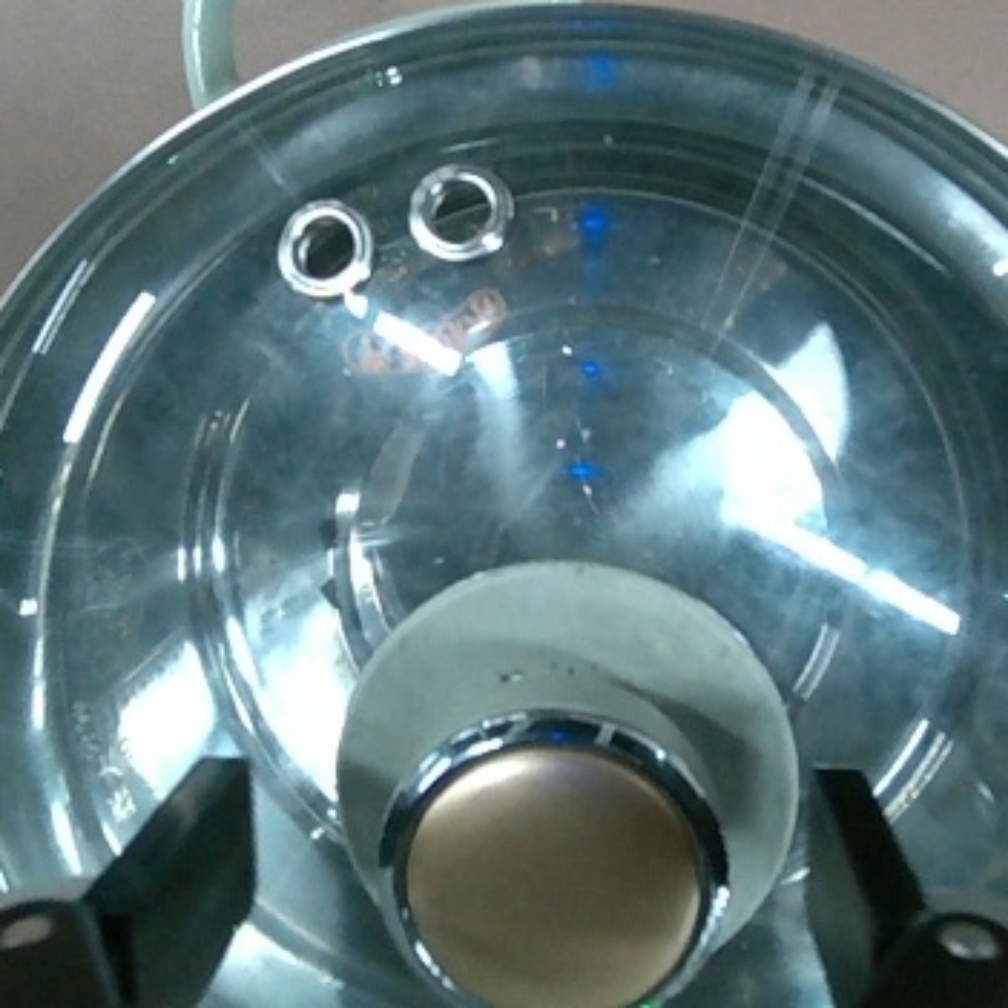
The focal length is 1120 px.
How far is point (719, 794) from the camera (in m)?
0.15
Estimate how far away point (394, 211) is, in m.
0.20
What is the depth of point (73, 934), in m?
0.11
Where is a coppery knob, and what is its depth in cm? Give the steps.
Pixel: (549, 868)
Edges: (437, 783), (668, 976)
Span in pixels = sqrt((668 - 437)^2 + (976 - 783)^2) = 301 px
True span ≈ 3.7 cm
Depth = focal length * true span / span in pixels = 1120 * 3.7 / 301 = 13.8 cm
